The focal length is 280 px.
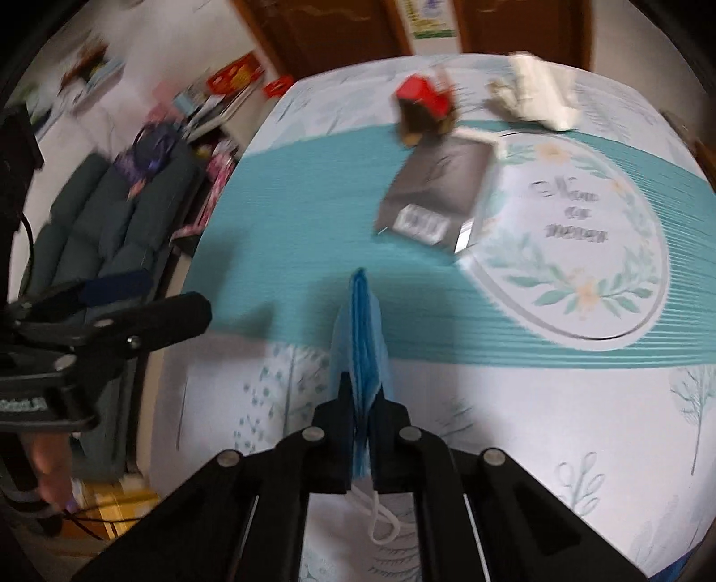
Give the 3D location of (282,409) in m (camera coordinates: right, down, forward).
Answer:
(-0.049, 0.065, 0.163)

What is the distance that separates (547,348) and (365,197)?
16.6 centimetres

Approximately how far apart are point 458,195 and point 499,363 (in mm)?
107

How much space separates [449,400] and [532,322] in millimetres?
65

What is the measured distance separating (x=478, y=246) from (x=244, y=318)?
175mm

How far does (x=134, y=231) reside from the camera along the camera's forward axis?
105.0 centimetres

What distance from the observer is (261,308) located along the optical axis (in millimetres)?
196

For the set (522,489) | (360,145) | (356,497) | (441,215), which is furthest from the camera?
(360,145)

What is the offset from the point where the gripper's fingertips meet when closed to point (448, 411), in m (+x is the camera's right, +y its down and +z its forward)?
(0.046, 0.018, 0.003)

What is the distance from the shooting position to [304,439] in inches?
2.90

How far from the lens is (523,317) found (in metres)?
0.135

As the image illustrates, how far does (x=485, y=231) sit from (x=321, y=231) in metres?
0.119

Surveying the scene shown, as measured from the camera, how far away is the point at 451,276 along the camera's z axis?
158 mm

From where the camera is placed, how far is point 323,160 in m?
0.238

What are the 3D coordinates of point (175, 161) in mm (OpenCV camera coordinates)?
(-1073, -854, 1163)

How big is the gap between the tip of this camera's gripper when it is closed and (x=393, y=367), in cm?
2.8

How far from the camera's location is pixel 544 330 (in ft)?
0.422

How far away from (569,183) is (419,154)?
0.123 m

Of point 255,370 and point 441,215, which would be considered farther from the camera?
point 255,370

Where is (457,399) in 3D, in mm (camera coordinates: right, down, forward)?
(52, 48, 133)

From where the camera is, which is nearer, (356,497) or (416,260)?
(356,497)

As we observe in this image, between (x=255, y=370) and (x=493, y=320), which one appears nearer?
(x=493, y=320)

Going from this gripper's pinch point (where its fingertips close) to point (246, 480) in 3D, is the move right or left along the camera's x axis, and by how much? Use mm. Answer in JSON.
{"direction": "left", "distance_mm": 33}

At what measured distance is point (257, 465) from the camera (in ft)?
0.220

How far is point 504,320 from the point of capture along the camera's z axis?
0.139m

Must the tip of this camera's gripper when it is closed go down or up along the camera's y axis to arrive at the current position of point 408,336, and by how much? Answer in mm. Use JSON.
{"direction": "up", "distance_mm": 20}

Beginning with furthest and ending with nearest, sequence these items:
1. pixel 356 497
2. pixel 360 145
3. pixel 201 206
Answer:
pixel 201 206
pixel 360 145
pixel 356 497
